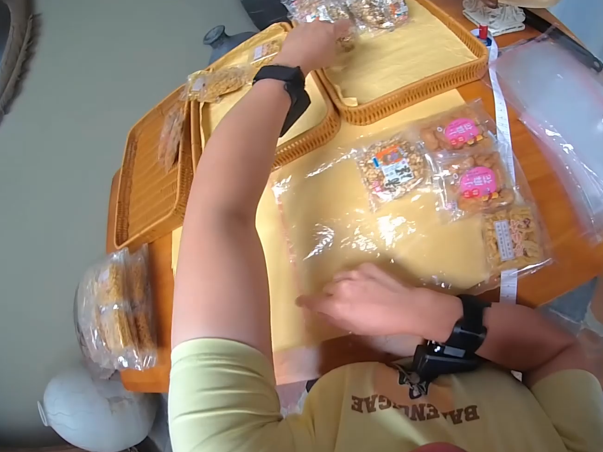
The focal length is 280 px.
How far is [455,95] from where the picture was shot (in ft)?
1.09

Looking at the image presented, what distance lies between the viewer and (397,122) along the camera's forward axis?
1.159 ft

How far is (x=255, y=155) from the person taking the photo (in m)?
0.24

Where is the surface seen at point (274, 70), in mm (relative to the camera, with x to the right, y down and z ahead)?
(-35, -167, 275)

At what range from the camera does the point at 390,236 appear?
326 millimetres

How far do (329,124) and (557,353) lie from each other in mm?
397

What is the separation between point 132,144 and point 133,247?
12.80 inches

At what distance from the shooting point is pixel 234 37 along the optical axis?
113.4 cm

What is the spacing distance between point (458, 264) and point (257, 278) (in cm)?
22.1

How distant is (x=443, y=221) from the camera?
299 millimetres

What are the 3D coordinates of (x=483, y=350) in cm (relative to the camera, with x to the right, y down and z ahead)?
(17.3, 12.4, 21.6)

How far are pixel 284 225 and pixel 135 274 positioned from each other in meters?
0.31

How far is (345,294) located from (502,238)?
0.596 ft

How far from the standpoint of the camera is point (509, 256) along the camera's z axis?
0.24 metres

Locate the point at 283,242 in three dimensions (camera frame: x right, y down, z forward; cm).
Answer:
(-2.5, 2.2, 38.8)

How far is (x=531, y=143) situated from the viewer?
268 millimetres

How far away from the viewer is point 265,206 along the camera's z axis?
0.41m

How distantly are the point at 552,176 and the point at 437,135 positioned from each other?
0.16 meters
